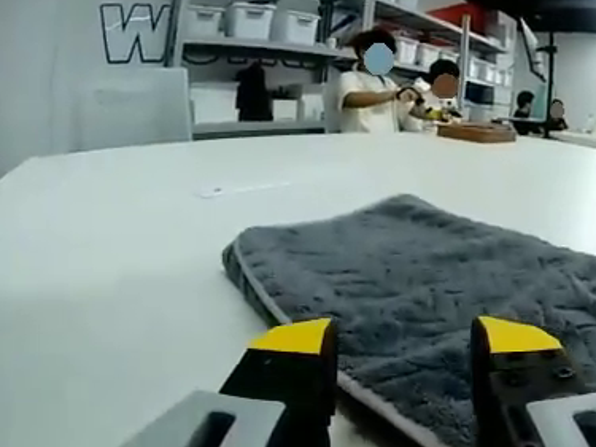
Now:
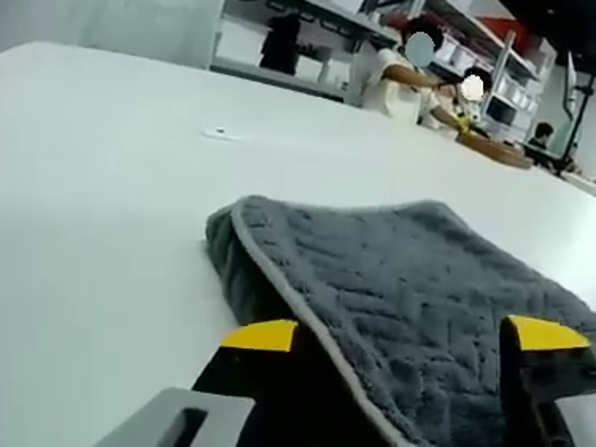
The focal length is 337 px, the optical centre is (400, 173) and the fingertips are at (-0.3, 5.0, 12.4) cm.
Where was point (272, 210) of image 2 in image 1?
[263, 235]
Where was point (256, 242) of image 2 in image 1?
[248, 266]
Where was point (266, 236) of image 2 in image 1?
[254, 260]
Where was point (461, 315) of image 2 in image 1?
[436, 276]
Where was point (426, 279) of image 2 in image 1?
[405, 256]
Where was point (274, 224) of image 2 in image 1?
[263, 247]
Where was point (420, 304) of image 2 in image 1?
[399, 275]
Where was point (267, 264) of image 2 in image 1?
[255, 282]
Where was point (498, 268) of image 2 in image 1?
[459, 232]
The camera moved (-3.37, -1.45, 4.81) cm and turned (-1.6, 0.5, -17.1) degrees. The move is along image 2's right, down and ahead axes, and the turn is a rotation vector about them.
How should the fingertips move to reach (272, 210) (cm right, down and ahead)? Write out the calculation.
Match in image 1: (263, 235)
Lens distortion: small
Corrected for the turn = (263, 235) rotated by (1.6, -0.5, 17.1) degrees = (249, 182)
Parallax in y = 182 − 210 = -28 px
Pixels from centre = 182 − 173 = 9 px
Depth = (focal length × move down − pixels from centre × move ahead) ÷ parallax = (337 × (-1.45) − 9 × 4.81) ÷ (-28) = (-488.65 − 43.29) ÷ (-28) = -531.94 ÷ (-28) = 19.0 cm
Right of the camera ≈ -7.6 cm
Down from the camera ≈ 2.2 cm
From the fingertips = (right, down, depth) − fingertips = (-7.6, 2.2, 19.0) − (-0.3, 5.0, 12.4) = (-7.3, -2.8, 6.6) cm
Between the fingers? no
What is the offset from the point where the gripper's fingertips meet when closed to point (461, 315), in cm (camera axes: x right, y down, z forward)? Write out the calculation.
Match in image 1: (436, 276)
Lens distortion: too large to triangulate
Estimated depth ≈ 17.4 cm
Right of the camera ≈ 3.4 cm
Down from the camera ≈ 8.0 cm
From the fingertips = (right, down, depth) − fingertips = (3.4, 8.0, 17.4) − (-0.3, 5.0, 12.4) = (3.7, 3.0, 5.0) cm
Between the fingers? no
